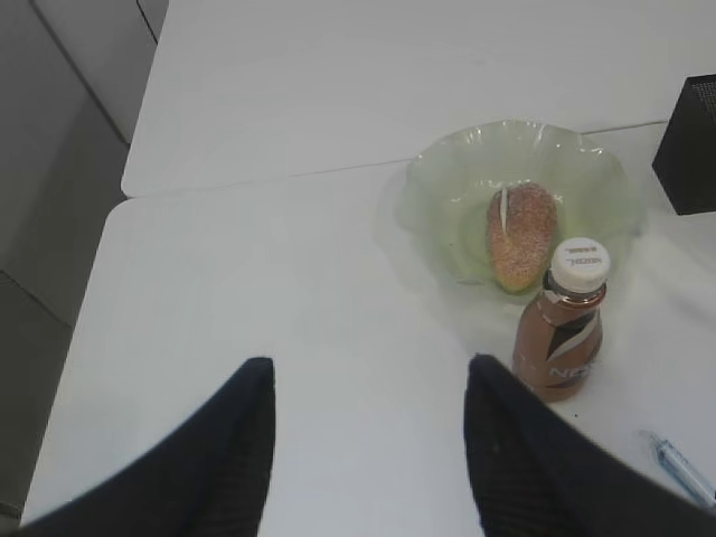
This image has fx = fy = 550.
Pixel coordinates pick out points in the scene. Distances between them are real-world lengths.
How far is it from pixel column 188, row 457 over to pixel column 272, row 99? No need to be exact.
About 28 inches.
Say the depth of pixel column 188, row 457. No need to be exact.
Maybe 3 inches.
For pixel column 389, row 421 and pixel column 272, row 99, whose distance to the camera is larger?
The more distant is pixel column 272, row 99.
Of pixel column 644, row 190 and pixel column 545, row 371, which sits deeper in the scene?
Pixel column 644, row 190 is more distant.
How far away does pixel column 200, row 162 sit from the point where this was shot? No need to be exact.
About 27 inches.
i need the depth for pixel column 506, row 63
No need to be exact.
28 inches from the camera.
